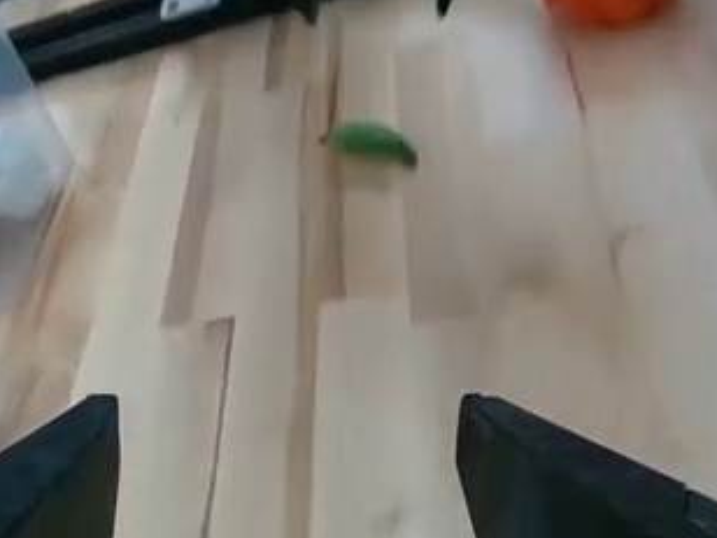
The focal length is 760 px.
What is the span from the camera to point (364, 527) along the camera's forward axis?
0.961 feet

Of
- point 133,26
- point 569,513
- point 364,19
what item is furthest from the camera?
point 133,26

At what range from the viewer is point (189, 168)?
0.467m

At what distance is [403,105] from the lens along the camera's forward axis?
1.489 ft

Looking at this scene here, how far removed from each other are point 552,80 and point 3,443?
35.0 cm

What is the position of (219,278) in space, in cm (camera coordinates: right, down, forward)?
(-7.5, 0.5, 39.9)

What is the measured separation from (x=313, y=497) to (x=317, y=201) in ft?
0.565

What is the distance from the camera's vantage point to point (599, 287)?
341mm

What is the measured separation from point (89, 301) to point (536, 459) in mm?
369

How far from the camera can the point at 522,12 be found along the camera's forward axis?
482 millimetres

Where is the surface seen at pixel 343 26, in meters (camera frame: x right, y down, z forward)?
(-0.012, -0.165, 0.524)

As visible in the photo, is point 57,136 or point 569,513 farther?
point 57,136

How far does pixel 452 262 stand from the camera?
0.369 metres

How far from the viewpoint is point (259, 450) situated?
0.325 metres

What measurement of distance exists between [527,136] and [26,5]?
0.512m

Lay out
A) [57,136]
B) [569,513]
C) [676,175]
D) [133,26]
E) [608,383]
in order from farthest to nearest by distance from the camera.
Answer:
[133,26] > [57,136] > [676,175] > [608,383] > [569,513]

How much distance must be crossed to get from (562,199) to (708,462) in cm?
14.0

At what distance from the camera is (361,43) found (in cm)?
50.6

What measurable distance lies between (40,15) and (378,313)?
0.491 meters

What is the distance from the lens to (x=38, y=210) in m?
0.456

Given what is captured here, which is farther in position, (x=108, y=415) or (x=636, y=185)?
(x=636, y=185)

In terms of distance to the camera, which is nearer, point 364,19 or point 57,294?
point 57,294

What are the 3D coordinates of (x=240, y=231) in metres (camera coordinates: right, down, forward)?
(-0.066, -0.021, 0.418)
